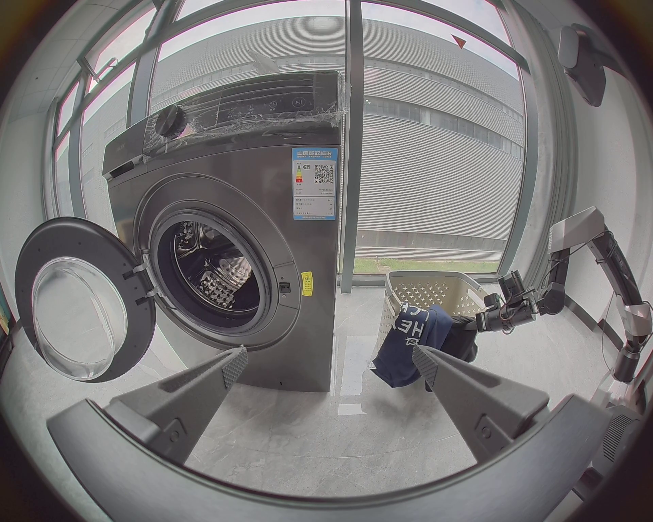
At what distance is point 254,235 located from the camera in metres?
0.299

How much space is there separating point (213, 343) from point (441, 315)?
2.135ft

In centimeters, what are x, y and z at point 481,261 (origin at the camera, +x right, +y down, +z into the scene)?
(132.3, 0.6, 123.0)

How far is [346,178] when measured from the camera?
832 mm

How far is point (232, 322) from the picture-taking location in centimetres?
43.3

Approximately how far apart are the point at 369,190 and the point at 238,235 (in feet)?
2.909

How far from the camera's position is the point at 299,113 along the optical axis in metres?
0.201

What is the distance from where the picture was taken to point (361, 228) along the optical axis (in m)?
1.096

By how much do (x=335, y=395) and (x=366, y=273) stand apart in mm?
838

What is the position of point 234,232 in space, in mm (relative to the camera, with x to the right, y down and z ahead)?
(-167, -51, 294)

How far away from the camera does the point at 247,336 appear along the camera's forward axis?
41.4 centimetres

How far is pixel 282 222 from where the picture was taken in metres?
0.280

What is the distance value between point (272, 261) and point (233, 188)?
14.5 cm

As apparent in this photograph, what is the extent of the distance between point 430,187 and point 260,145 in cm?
110.1

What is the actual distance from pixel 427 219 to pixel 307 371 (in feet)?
3.658

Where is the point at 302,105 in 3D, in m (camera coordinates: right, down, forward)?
(-0.036, -0.217, 0.197)

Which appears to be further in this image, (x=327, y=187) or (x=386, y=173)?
(x=386, y=173)

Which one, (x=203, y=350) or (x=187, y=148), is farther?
(x=203, y=350)

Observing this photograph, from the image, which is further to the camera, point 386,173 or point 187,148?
point 386,173

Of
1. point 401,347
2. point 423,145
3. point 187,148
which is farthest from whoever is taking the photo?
point 423,145

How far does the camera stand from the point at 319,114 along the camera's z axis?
7.90 inches

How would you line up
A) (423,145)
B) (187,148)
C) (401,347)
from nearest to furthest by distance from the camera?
(187,148) < (401,347) < (423,145)

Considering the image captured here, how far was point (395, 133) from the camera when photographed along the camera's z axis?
84.3cm
